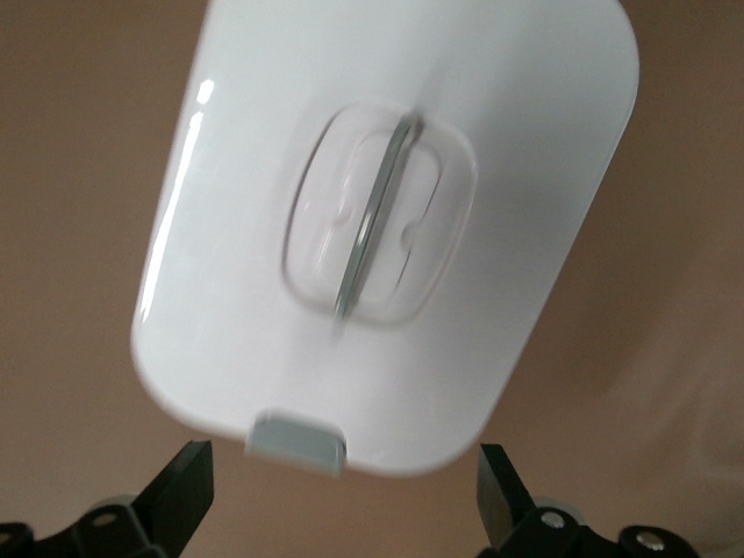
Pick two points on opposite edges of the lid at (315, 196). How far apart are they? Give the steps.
Actual size ≈ 24.8 cm
Opposite edges: (169, 162), (565, 256)
Size in pixels = √((565 − 169)² + (256 − 162)²) = 407 px
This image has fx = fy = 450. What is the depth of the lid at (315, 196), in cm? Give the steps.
Depth = focal length × actual size / size in pixels = 450 × 24.8 / 407 = 27.4 cm
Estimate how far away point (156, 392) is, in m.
0.28
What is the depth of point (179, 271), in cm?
27.1
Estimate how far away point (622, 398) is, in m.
0.48
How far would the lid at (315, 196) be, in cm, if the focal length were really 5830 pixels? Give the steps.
Depth = focal length × actual size / size in pixels = 5830 × 24.8 / 407 = 355.2 cm
